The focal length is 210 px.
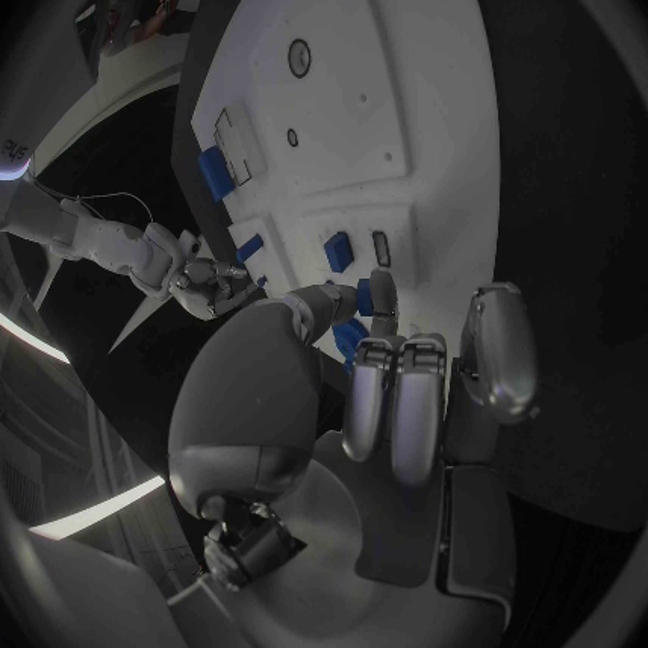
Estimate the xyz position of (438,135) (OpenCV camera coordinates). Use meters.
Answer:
(0.059, -0.079, 0.080)

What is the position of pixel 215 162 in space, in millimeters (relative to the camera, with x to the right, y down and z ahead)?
(-151, -174, 229)

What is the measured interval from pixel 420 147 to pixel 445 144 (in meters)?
0.015

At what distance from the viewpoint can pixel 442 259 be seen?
12.1 centimetres

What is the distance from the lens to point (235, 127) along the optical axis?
0.160 metres

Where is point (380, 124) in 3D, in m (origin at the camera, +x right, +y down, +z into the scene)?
(0.030, -0.088, 0.091)

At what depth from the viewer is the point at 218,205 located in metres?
0.373

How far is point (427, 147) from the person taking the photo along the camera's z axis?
88 mm

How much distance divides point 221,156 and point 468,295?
12.36 inches

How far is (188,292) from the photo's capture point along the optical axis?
0.320m

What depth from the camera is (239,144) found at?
0.555 ft

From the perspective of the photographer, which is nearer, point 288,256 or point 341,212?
point 341,212

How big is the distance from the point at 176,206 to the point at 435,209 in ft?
5.055

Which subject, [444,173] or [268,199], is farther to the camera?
[268,199]

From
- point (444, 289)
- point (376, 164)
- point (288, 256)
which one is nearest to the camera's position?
point (376, 164)

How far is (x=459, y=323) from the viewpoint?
0.136 meters

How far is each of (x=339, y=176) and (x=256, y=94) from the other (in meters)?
0.114

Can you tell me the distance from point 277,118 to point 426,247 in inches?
5.59

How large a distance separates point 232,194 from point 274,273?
126 mm

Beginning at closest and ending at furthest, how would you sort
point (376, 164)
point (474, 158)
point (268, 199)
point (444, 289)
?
1. point (474, 158)
2. point (376, 164)
3. point (444, 289)
4. point (268, 199)

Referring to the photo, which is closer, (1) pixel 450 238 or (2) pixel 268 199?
(1) pixel 450 238

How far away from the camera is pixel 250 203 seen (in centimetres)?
25.9

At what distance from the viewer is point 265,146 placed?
0.175 m
